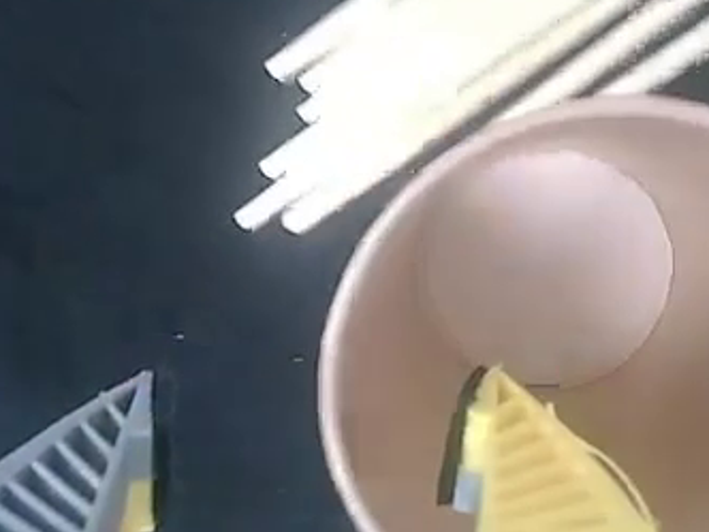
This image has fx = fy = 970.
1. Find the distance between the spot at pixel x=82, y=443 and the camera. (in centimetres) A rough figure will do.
11
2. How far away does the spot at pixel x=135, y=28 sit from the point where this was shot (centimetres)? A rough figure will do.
22
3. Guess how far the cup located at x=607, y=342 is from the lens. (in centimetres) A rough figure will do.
23
